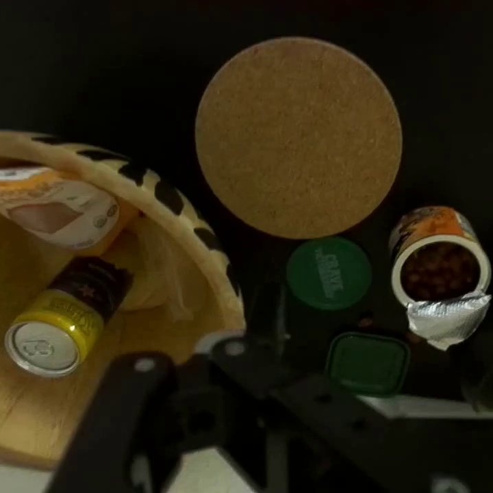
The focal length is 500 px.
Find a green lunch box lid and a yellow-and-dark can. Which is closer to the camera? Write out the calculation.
Green lunch box lid: at (368, 363), depth ~ 56.7 cm
Yellow-and-dark can: at (68, 315), depth ~ 37.5 cm
Compare the depths: 37.5 < 56.7
Closer: yellow-and-dark can
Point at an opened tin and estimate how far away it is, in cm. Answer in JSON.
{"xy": [431, 222], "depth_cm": 44.3}
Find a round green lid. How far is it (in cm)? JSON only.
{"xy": [329, 273], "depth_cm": 51.2}
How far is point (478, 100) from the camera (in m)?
0.428
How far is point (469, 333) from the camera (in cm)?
46.0
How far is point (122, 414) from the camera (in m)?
0.092
